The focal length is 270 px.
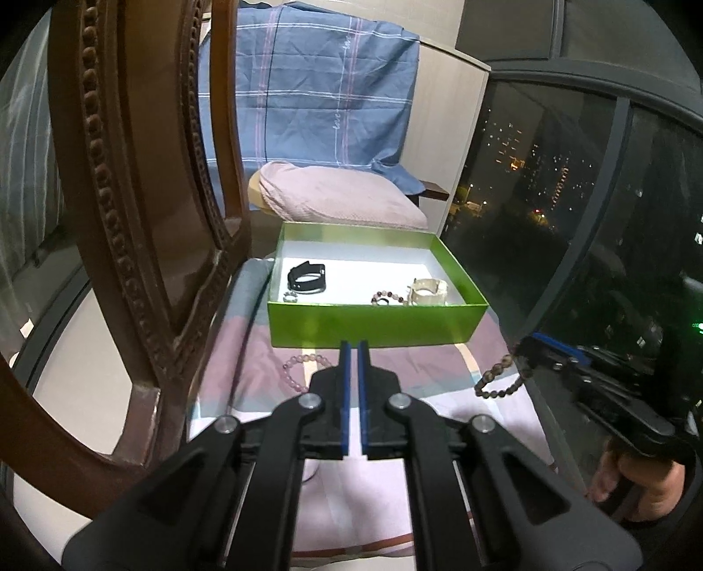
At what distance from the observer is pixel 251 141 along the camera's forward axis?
0.874m

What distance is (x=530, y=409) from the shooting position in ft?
0.886

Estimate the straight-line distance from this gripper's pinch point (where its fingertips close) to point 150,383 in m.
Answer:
0.142

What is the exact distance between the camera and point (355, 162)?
104.4 cm

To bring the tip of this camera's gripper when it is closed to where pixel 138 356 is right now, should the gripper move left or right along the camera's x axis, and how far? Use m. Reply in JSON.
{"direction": "left", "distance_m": 0.138}

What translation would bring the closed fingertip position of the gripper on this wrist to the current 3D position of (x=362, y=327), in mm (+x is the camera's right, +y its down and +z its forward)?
(13, 21, 177)

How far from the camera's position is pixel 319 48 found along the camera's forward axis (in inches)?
29.93

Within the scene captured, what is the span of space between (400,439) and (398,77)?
3.960 feet

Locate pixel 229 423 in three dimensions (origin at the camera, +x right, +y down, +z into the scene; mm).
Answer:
(-36, 42, 65)

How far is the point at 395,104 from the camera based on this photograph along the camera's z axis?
93.3cm

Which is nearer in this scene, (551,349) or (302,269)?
(551,349)

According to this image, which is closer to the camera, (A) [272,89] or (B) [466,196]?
(A) [272,89]

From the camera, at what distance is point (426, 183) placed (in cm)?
108.5

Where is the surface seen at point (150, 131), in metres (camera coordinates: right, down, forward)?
(-0.144, -0.105, 0.131)

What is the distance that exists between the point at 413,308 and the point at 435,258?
206mm

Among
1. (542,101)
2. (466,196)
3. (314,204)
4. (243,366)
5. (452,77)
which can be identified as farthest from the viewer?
(466,196)

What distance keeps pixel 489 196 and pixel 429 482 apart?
1.274 m

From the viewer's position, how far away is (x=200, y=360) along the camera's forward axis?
8.15 inches

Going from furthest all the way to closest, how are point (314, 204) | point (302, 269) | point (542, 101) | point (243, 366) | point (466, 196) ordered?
point (466, 196) → point (542, 101) → point (314, 204) → point (302, 269) → point (243, 366)

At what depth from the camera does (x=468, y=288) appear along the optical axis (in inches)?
14.55

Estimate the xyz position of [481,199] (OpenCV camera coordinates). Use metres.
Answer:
(0.618, -0.375, 1.135)

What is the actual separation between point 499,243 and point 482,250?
118mm

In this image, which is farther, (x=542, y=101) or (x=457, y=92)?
(x=457, y=92)

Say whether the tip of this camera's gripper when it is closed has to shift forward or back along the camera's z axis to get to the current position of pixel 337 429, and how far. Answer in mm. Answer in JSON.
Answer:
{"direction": "back", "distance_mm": 59}

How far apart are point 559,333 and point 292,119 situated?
1240 millimetres

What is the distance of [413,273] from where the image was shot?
49.0 cm

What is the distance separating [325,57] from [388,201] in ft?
2.446
